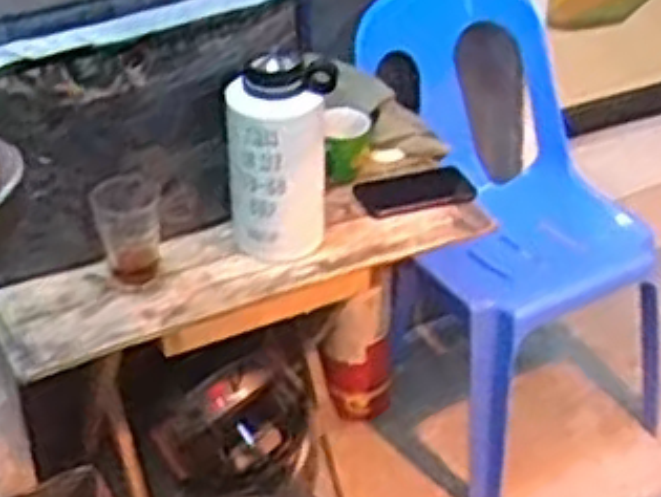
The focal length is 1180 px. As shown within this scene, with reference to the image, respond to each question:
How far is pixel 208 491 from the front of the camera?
193.0 cm

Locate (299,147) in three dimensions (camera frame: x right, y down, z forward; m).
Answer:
(-0.040, -0.126, 1.494)

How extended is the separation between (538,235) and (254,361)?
2.062 ft

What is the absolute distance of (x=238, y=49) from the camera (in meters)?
1.514

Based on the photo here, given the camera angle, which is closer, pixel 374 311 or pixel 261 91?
pixel 261 91

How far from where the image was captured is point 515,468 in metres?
2.194

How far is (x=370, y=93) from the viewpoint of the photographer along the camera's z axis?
5.621ft

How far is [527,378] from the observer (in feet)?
7.379

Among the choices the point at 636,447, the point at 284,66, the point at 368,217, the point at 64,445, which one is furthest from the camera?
the point at 636,447

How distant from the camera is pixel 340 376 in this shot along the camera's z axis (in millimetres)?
2208

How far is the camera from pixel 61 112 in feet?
4.750

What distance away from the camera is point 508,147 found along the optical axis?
2.297 meters

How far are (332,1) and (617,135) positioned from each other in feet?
3.186

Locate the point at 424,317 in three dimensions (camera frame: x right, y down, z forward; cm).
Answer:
(19.4, 14.3, 245.2)

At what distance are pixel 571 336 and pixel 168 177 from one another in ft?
3.637

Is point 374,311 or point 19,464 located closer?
point 19,464

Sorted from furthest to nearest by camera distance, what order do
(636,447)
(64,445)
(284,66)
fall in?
(636,447) → (64,445) → (284,66)

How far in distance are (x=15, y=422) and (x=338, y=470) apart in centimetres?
59.1

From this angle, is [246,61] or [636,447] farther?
[636,447]

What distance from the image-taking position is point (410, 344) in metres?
2.482

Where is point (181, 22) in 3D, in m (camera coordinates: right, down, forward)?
(-0.187, -0.283, 1.488)

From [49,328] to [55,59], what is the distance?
0.328 metres

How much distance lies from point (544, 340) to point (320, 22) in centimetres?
78.9
